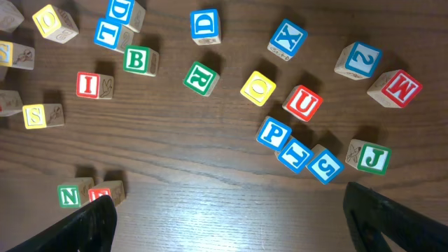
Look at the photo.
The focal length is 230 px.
If a spotlight sweeping sideways lit the green cube at 201,80 first and then the blue block at 290,36, which way was it moving, left or right?

Right.

In top-left-origin pixel coordinates, is the y of the yellow block at 259,87 minus the y of the blue block at 290,36 positive or negative?

Positive.

Trimming the picture strip by strip from its top, does the yellow block at 259,87 survive longer than the blue block at 290,36?

Yes.

Were this image turned on its side clockwise, would the green cube at 201,80 be shown above or below the blue block at 290,36?

Above.

